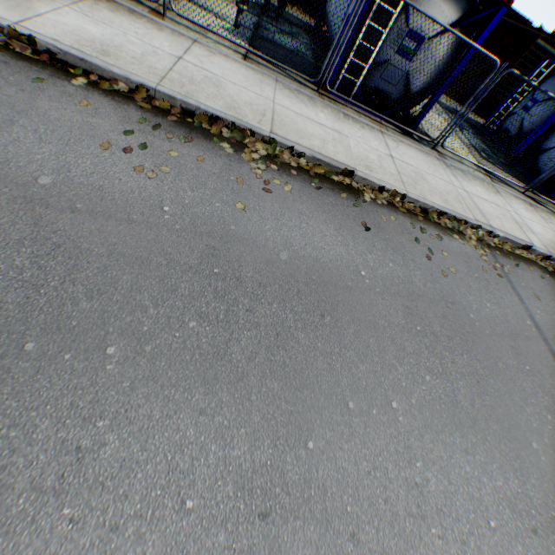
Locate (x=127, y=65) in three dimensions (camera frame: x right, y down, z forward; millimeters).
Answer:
(-2328, -3280, 4293)

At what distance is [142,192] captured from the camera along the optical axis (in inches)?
126

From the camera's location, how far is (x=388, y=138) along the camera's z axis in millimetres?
7113

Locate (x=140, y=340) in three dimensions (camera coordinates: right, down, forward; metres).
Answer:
(-1.12, 0.51, 2.26)

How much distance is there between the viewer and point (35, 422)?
5.74ft

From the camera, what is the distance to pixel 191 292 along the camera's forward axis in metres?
2.69

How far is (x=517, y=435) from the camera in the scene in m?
3.21

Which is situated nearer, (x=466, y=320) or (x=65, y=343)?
(x=65, y=343)

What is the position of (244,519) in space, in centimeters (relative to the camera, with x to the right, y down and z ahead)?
(-22, 163, 186)

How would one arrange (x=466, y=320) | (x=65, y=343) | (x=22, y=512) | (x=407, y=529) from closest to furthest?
(x=22, y=512)
(x=65, y=343)
(x=407, y=529)
(x=466, y=320)

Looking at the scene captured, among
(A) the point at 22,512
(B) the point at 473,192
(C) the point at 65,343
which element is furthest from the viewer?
(B) the point at 473,192

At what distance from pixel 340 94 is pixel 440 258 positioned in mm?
4995

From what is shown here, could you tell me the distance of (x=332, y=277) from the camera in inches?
141

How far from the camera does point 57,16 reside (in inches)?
171

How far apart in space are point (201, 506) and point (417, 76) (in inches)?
367

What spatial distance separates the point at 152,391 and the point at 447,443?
286cm

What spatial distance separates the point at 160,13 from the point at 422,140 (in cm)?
741

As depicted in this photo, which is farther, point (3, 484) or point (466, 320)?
point (466, 320)

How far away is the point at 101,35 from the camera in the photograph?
453cm

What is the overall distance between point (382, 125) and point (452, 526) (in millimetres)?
8307

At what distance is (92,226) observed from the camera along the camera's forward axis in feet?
8.84

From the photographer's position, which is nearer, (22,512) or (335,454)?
(22,512)

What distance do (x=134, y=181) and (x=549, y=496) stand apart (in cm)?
565
